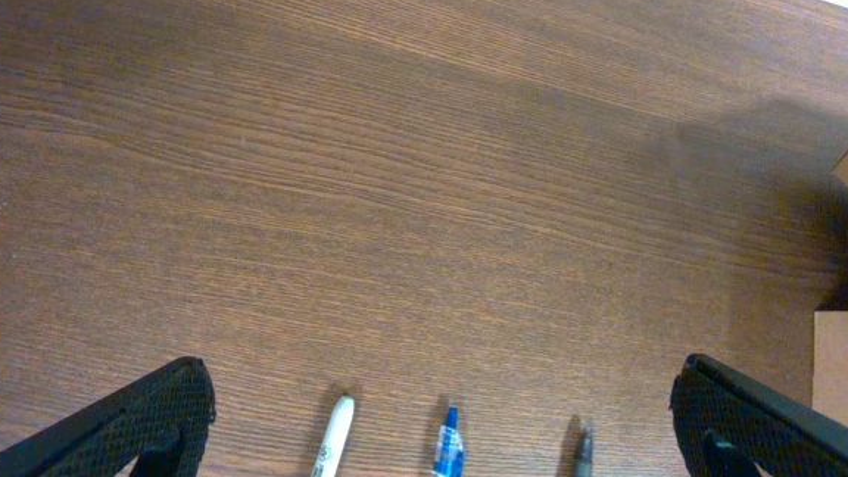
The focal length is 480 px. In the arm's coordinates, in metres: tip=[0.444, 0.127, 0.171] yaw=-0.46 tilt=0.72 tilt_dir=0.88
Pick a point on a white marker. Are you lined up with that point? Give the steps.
White marker: at (342, 415)
Spot straight below the gripper: (384, 348)
Gap right in the image ≈ -0.021 m
Gap up in the image ≈ -0.034 m
Image right, in the arm's axes = (cos(yaw), sin(yaw)) = (cos(-0.46), sin(-0.46)) = (0.896, -0.444)
Image up, in the arm's axes = (-sin(yaw), cos(yaw)) = (0.444, 0.896)
Move = gap right × image right + gap up × image up = -0.021 × (0.896, -0.444) + (-0.034) × (0.444, 0.896) = (-0.034, -0.021) m
Target = tip + move = (0.444, 0.127) + (-0.034, -0.021) = (0.410, 0.106) m
Length of the move = √((-0.034)² + (-0.021)²) = 0.040 m
Lined up (within 0.02 m)? 0.040 ≥ 0.02, so no
